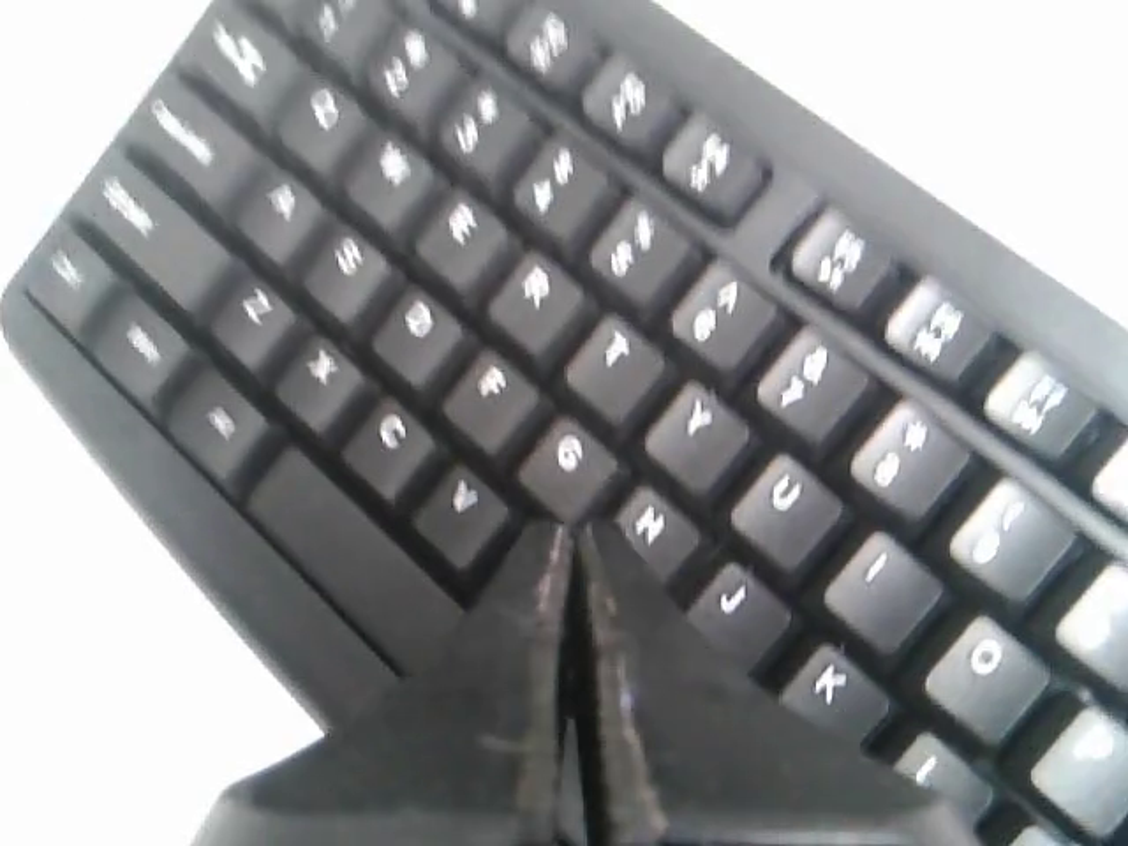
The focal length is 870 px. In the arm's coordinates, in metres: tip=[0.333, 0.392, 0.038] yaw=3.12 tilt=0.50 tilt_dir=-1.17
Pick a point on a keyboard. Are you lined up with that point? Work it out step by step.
Keyboard: at (413, 277)
Going straight down, the gripper lands at: (610, 596)
Error right in the picture ≈ -0.040 m
Error up in the picture ≈ 0.059 m
Picture right, in the arm's axes = (cos(yaw), sin(yaw)) = (cos(3.12), sin(3.12)) = (-1.000, 0.022)
Picture up, in the arm's axes = (-sin(yaw), cos(yaw)) = (-0.022, -1.000)
Move = error right · picture right + error up · picture up = -0.040 · (-1.000, 0.022) + 0.059 · (-0.022, -1.000) = (0.039, -0.060) m
New position = tip + move = (0.333, 0.392) + (0.039, -0.060) = (0.372, 0.332) m
Length of the move = √(0.039² + (-0.060)²) = 0.072 m
Lined up (within 0.02 m)? 0.072 ≥ 0.02, so no
